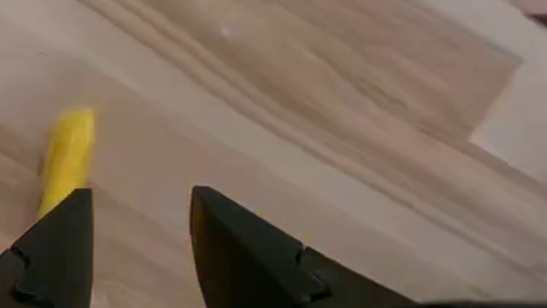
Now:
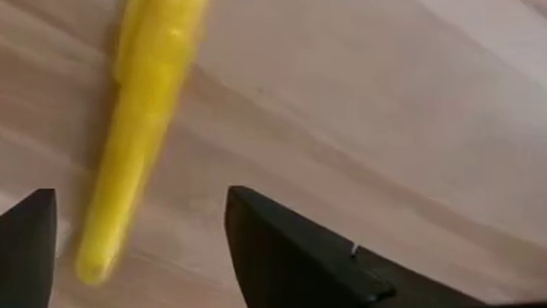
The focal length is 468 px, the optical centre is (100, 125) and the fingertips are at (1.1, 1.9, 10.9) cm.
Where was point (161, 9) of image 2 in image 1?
[65, 146]
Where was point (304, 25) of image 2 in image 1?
[163, 160]
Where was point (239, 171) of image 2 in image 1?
[132, 259]
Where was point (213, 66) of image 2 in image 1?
[106, 186]
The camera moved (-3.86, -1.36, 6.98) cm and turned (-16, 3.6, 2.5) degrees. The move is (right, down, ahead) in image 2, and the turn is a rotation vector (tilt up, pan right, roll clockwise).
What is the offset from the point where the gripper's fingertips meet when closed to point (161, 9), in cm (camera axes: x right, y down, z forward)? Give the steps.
Match in image 1: (65, 146)
Lens distortion: small
Corrected for the turn = (65, 146) rotated by (16, -3.6, -2.5) degrees = (32, 15)
Shift in x = 32 − 161 = -129 px
Pixels from centre = 32 − 100 = -68 px
Depth = (focal length × move right − pixels from centre × move ahead) / shift = (468 × (-3.86) − (-68) × 6.98) / (-129) = (-1806.48 − (-474.64)) / (-129) = -1331.84 / (-129) = 10.3 cm
Right of the camera = (x − centre x) × depth / focal length = (161 − 100) × 10.3 / 468 = 1.3 cm
Down from the camera = (y − centre y) × depth / focal length = (9 − 125) × 10.3 / 468 = -2.6 cm
From the fingertips = (right, down, depth) − fingertips = (1.3, -2.6, 10.3) − (1.1, 1.9, 10.9) = (0.2, -4.5, -0.6) cm
Between the fingers? no
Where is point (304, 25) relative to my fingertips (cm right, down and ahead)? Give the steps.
Match in image 1: (163, 160)
Lens distortion: small
Corrected for the turn = (163, 160) rotated by (16, -3.6, -2.5) degrees = (133, 26)
Shift in x = 133 − 304 = -171 px
Pixels from centre = 133 − 100 = 33 px
Depth = (focal length × move right − pixels from centre × move ahead) / shift = (468 × (-3.86) − 33 × 6.98) / (-171) = (-1806.48 − 230.34) / (-171) = -2036.82 / (-171) = 11.9 cm
Right of the camera = (x − centre x) × depth / focal length = (304 − 100) × 11.9 / 468 = 5.2 cm
Down from the camera = (y − centre y) × depth / focal length = (25 − 125) × 11.9 / 468 = -2.5 cm
From the fingertips = (right, down, depth) − fingertips = (5.2, -2.5, 11.9) − (1.1, 1.9, 10.9) = (4.1, -4.4, 1.0) cm
Between the fingers? no
